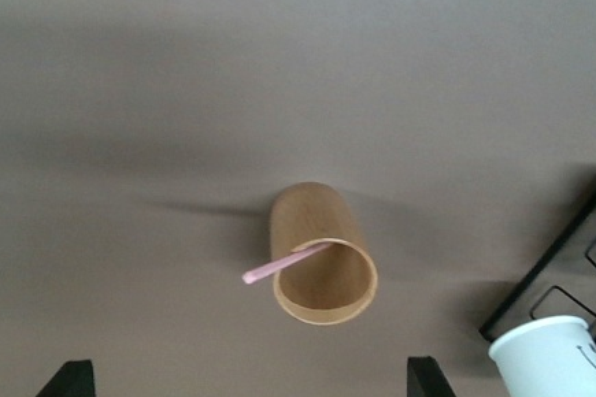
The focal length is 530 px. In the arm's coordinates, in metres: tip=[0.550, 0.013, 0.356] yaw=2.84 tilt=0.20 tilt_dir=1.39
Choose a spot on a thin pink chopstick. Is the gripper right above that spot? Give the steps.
Thin pink chopstick: pixel (285, 262)
Spot straight below the gripper: (262, 119)
Gap right in the picture: about 0.016 m
Gap up in the picture: about -0.082 m
Picture right, in the arm's axes = (cos(yaw), sin(yaw)) = (cos(2.84), sin(2.84)) = (-0.955, 0.297)
Picture up, in the arm's axes = (-sin(yaw), cos(yaw)) = (-0.297, -0.955)
Move = gap right * picture right + gap up * picture up = 0.016 * (-0.955, 0.297) + (-0.082) * (-0.297, -0.955) = (0.009, 0.083) m
New position = tip + move = (0.550, 0.013) + (0.009, 0.083) = (0.559, 0.096) m
Distance to move = sqrt(0.009^2 + 0.083^2) = 0.083 m
Lined up (within 0.02 m)? 0.083 >= 0.02, so no
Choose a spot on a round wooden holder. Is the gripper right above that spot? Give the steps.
Round wooden holder: pixel (321, 273)
Spot straight below the gripper: (262, 119)
Gap right in the picture: about 0.052 m
Gap up in the picture: about -0.136 m
Picture right, in the arm's axes = (cos(yaw), sin(yaw)) = (cos(2.84), sin(2.84)) = (-0.955, 0.297)
Picture up, in the arm's axes = (-sin(yaw), cos(yaw)) = (-0.297, -0.955)
Move = gap right * picture right + gap up * picture up = 0.052 * (-0.955, 0.297) + (-0.136) * (-0.297, -0.955) = (-0.009, 0.145) m
New position = tip + move = (0.550, 0.013) + (-0.009, 0.145) = (0.541, 0.158) m
Distance to move = sqrt((-0.009)^2 + 0.145^2) = 0.145 m
Lined up (within 0.02 m)? 0.145 >= 0.02, so no
